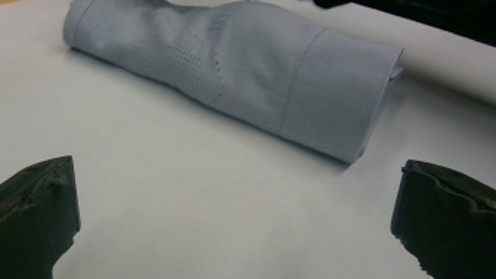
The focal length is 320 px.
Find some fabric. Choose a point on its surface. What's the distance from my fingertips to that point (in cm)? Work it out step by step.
Where the fingertips would meet: at (232, 179), depth ~ 11.4 cm
Fabric: at (293, 77), depth ~ 22.6 cm
Forward = object depth - fingertip depth = 22.6 - 11.4 = 11.2 cm
Right of the fingertips ~ 5.2 cm
Down from the fingertips ~ -6.4 cm
Distance = sqrt(forward**2 + right**2 + down**2) = sqrt(11.2**2 + 5.2**2 + (-6.4)**2) = 13.9 cm
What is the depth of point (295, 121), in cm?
22.3
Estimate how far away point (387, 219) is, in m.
0.197
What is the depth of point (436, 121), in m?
0.275
